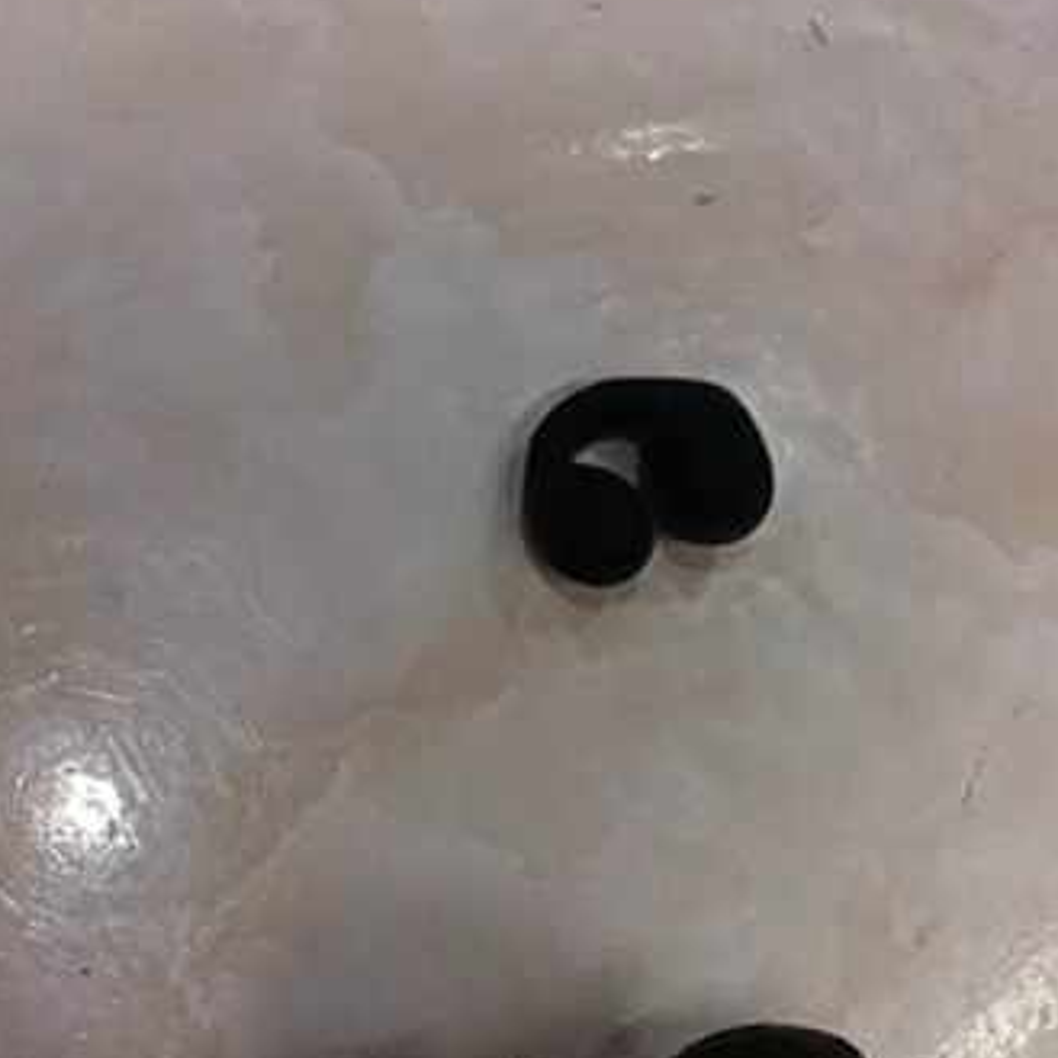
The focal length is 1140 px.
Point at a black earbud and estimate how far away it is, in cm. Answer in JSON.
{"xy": [705, 471], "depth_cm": 12.0}
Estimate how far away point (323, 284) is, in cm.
12.3
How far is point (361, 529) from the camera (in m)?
0.115
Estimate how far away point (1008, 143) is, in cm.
17.2
